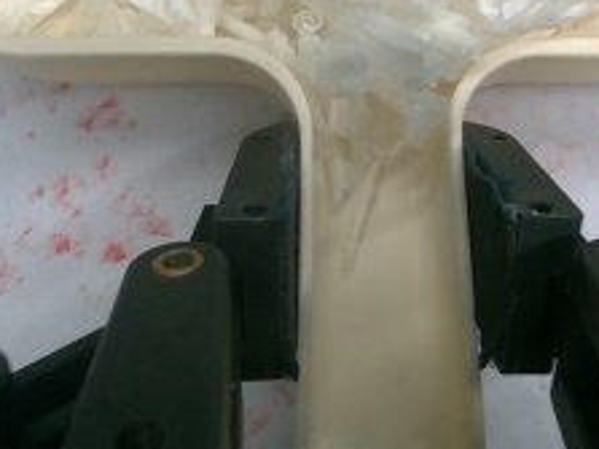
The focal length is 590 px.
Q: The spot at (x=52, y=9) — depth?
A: Roughly 10.3 centimeters from the viewpoint.
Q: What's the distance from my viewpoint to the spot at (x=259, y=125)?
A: 11.2 centimeters from the camera.
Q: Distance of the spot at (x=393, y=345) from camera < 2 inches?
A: no
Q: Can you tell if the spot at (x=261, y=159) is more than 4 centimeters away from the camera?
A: yes
